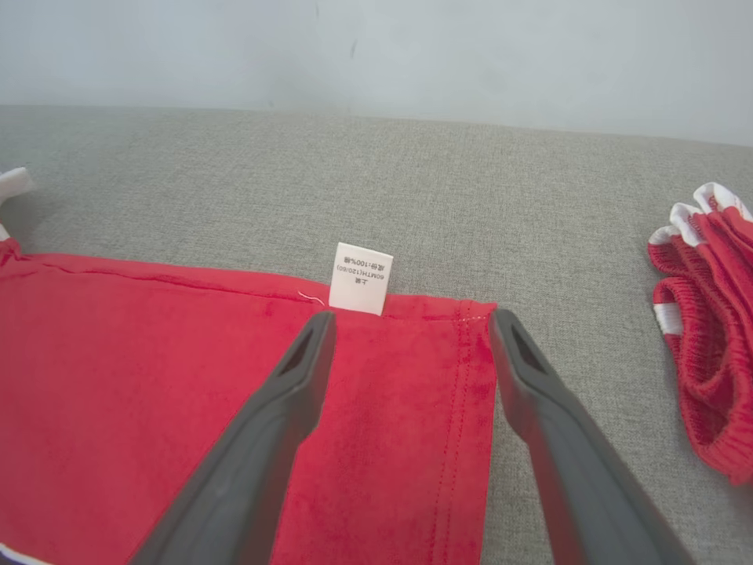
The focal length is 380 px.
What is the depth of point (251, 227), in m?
0.230
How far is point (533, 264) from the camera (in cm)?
21.5
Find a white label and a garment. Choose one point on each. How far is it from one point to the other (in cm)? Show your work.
White label: pixel (361, 280), depth ≈ 17.6 cm
Garment: pixel (120, 354), depth ≈ 17.6 cm
Offset in the image plane ≈ 11.8 cm
Depth offset = 17.6 - 17.6 = 0.0 cm
Distance = √(offset in the image plane² + depth offset²) = √(11.8² + 0.0²) = 11.8 cm
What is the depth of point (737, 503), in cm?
14.8
